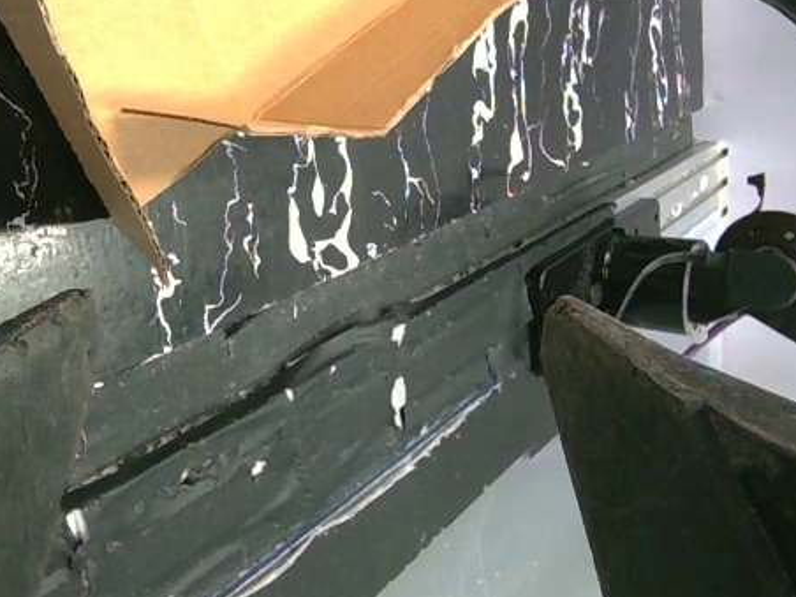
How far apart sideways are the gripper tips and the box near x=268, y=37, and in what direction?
Best guess: 2.0 cm left.
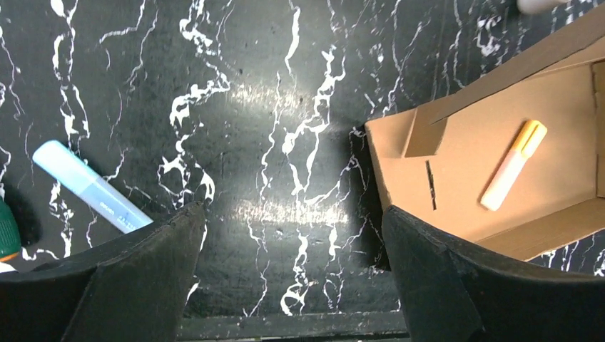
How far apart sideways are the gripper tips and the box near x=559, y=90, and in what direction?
Best guess: 32.9 cm right.
